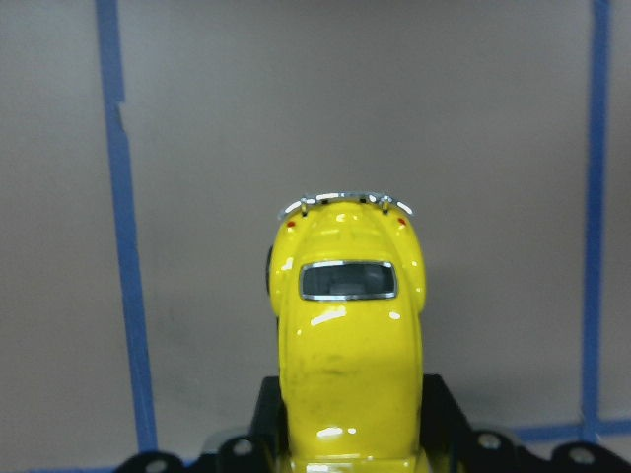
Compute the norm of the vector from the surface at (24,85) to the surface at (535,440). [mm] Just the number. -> 378
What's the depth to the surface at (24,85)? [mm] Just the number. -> 254
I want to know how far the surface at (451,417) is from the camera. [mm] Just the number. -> 125
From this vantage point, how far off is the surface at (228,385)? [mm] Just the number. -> 281
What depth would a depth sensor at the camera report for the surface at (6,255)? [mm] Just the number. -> 263
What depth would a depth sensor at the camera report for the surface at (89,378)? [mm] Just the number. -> 274
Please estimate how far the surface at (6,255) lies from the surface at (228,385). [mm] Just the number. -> 149
